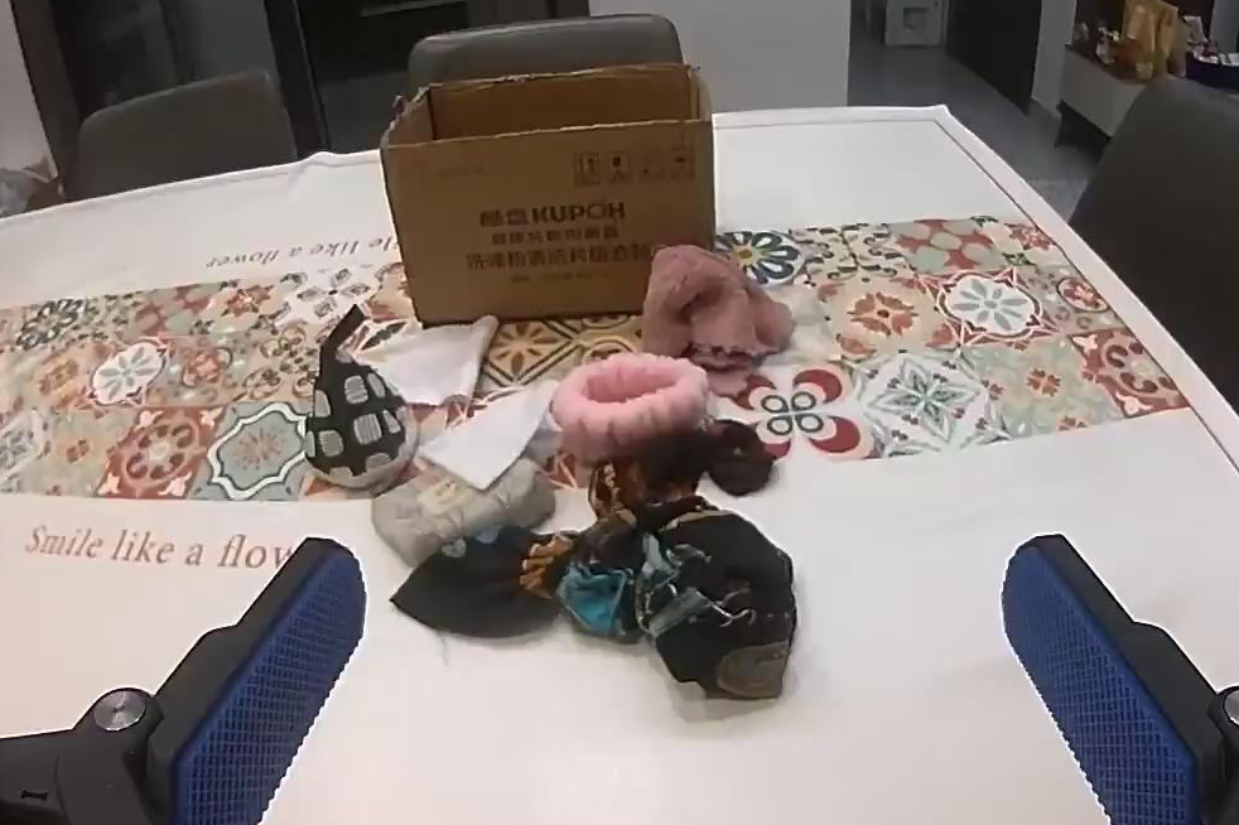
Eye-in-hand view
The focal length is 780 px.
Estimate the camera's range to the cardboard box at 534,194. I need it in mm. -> 525mm
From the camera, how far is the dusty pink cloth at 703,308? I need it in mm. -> 531mm
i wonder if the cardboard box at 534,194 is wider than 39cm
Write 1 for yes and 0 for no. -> 0
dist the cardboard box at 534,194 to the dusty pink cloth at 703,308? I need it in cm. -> 14.0cm
